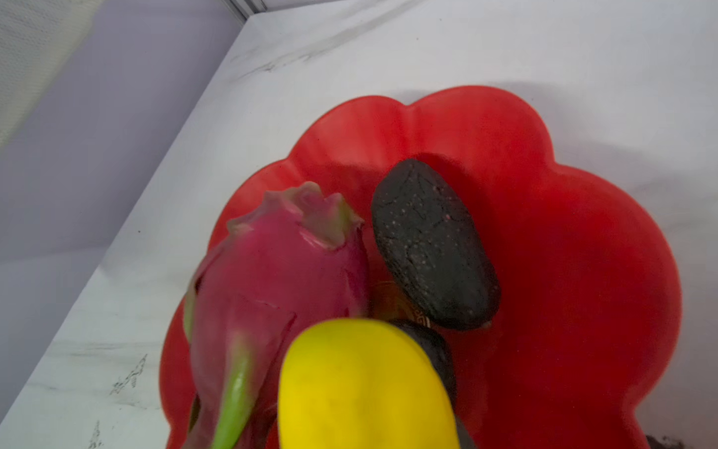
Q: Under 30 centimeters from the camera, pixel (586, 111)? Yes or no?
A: yes
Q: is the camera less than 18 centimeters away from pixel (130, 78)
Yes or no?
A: no
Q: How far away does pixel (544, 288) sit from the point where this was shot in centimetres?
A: I'd estimate 14.4 centimeters.
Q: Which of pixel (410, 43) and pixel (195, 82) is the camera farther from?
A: It would be pixel (195, 82).
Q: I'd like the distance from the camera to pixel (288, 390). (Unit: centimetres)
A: Its depth is about 6.5 centimeters.
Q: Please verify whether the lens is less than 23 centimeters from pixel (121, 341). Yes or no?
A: no
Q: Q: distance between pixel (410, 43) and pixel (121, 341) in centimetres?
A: About 37.6 centimeters, straight-line.
